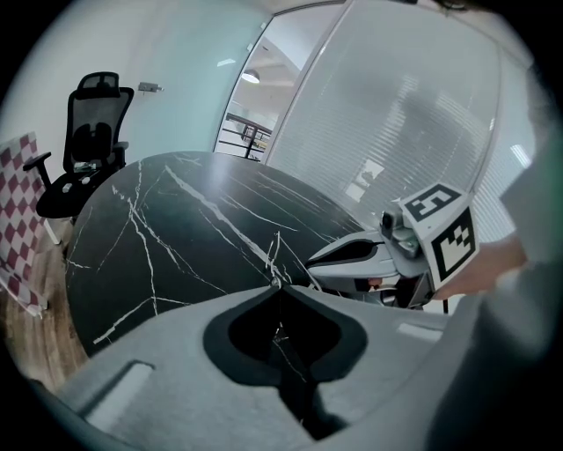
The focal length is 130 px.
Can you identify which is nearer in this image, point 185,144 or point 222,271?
point 222,271

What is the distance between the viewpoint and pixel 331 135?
2.066 feet

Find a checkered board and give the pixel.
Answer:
(21,211)

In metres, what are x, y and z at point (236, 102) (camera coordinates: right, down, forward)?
(-0.727, -1.912, 1.608)

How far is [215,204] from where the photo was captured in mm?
226

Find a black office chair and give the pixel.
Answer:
(89, 132)

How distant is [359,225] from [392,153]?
0.393m

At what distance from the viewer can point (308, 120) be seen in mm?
681

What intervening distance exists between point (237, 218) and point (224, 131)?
2.093 meters

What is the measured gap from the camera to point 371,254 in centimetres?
13.2

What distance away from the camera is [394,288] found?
108 mm

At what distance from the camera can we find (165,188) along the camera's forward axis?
0.198 m

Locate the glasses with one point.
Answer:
(274, 256)

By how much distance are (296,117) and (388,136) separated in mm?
550

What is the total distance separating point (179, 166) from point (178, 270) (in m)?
0.303

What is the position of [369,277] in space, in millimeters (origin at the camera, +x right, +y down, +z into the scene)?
(84, 51, 109)

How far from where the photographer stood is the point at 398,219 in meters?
0.122

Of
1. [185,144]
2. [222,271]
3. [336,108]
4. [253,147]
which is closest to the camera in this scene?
[222,271]

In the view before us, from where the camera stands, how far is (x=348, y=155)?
602 millimetres

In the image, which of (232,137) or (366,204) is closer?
(366,204)
